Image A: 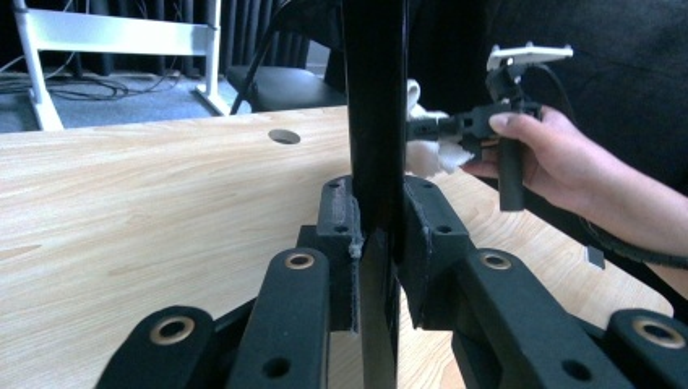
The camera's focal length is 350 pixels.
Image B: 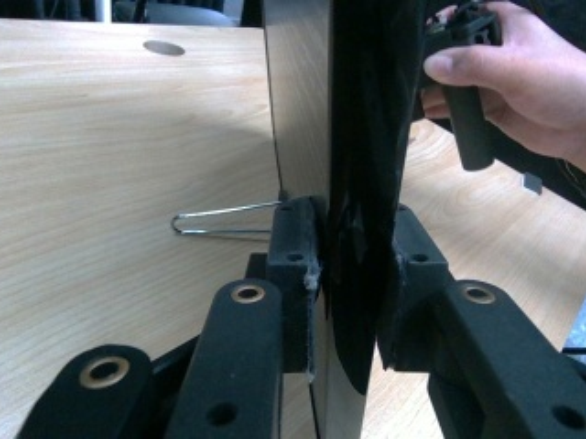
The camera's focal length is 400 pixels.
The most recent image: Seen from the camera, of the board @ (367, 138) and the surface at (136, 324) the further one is the surface at (136, 324).
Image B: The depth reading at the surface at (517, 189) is 17 in.
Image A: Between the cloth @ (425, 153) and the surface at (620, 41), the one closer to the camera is the cloth @ (425, 153).
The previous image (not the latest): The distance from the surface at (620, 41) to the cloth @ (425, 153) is 41 in.
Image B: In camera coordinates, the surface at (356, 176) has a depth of 3 in.
